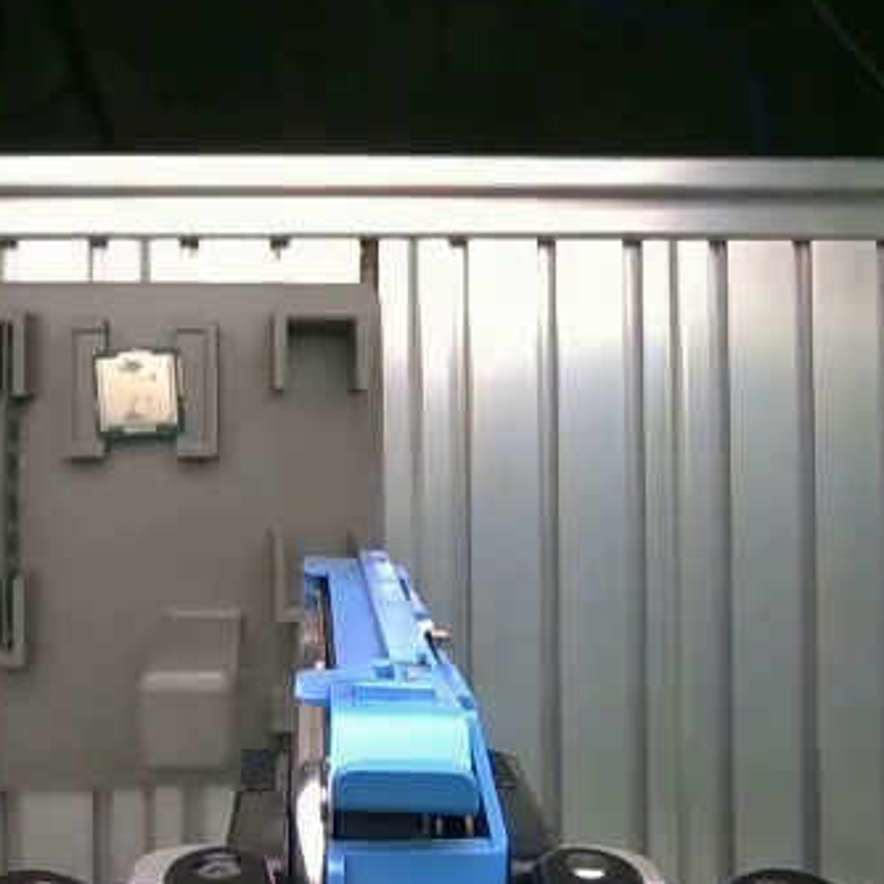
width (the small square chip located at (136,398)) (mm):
34
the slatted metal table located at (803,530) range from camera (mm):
477
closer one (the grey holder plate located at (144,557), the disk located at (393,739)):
disk
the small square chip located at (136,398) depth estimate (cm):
44.1
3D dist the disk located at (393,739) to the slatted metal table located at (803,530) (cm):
40.7
